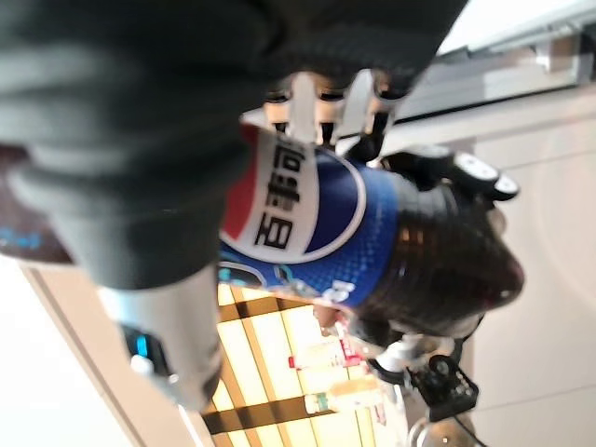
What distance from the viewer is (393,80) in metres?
0.108

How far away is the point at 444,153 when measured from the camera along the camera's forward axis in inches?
4.96

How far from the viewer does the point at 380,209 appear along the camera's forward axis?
103 mm

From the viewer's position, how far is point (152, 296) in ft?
0.211

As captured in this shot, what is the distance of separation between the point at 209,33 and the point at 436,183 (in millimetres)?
104

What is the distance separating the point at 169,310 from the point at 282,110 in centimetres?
11.8

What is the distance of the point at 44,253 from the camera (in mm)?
81

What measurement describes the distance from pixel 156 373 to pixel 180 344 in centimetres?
1.2

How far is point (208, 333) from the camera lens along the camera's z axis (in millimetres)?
78

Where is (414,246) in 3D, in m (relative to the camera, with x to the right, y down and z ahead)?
(0.046, 0.003, 0.104)

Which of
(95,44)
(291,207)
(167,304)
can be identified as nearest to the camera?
(95,44)

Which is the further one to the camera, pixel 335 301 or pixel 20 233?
pixel 335 301

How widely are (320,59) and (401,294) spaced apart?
0.272ft

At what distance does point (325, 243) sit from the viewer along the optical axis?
0.098m

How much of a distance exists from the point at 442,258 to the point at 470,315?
0.033 m

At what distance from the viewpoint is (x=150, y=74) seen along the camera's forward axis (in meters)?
0.044

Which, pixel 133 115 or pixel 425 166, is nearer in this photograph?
pixel 133 115

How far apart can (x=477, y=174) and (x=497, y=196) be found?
1.3 cm

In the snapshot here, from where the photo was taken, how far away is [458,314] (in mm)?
118

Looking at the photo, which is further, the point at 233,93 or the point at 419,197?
the point at 419,197

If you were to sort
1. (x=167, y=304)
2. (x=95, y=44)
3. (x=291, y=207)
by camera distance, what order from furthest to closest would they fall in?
(x=291, y=207)
(x=167, y=304)
(x=95, y=44)

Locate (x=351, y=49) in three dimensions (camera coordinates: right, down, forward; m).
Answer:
(0.015, -0.042, 0.065)

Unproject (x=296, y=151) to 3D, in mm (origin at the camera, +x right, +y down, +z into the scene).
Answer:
(4, -30, 101)
